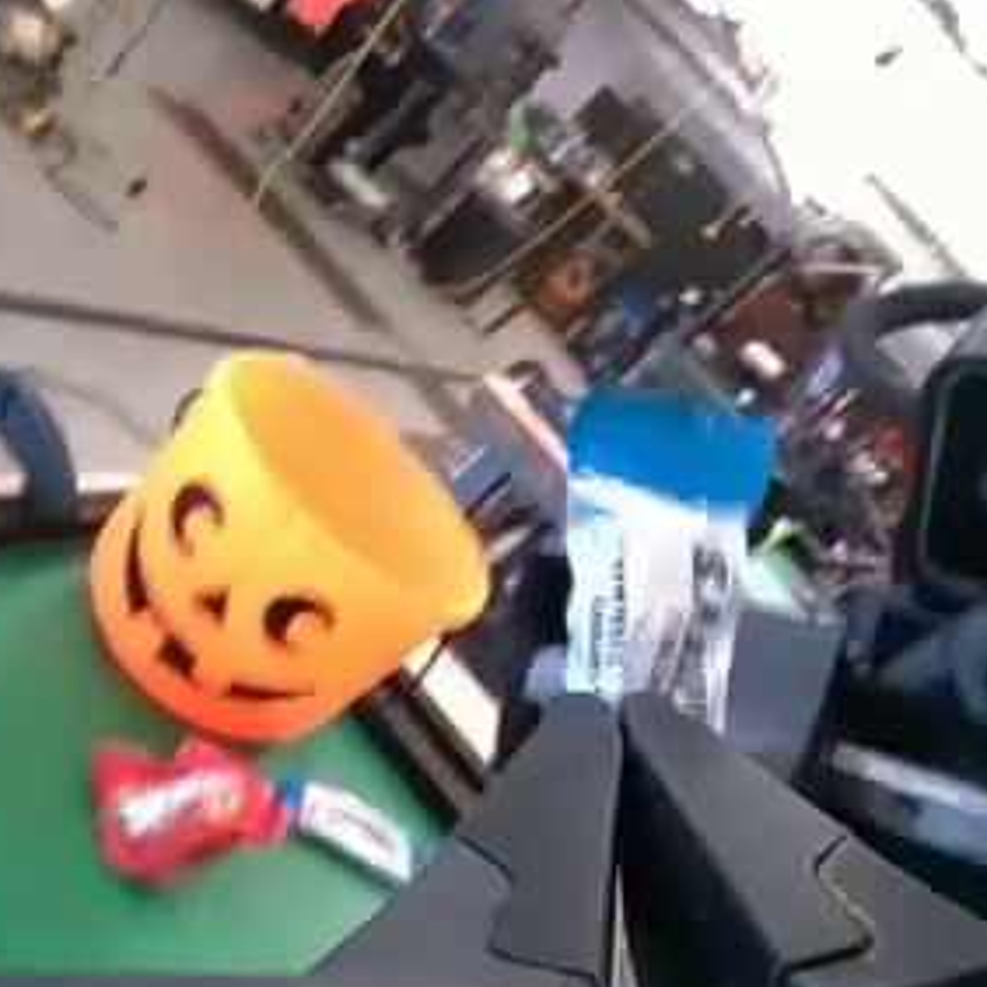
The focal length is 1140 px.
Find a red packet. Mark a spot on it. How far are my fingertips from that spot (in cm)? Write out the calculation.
Where the fingertips would meet: pixel (623, 751), depth ~ 11.0 cm
Red packet: pixel (187, 806), depth ~ 46.9 cm
Forward = object depth - fingertip depth = 46.9 - 11.0 = 35.9 cm
Right of the fingertips ~ -14.7 cm
Down from the fingertips ~ 8.6 cm
Total distance = sqrt(forward**2 + right**2 + down**2) = sqrt(35.9**2 + (-14.7)**2 + 8.6**2) = 39.7 cm
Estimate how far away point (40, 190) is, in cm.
330.8
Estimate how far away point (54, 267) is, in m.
3.029
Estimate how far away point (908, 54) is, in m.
4.171
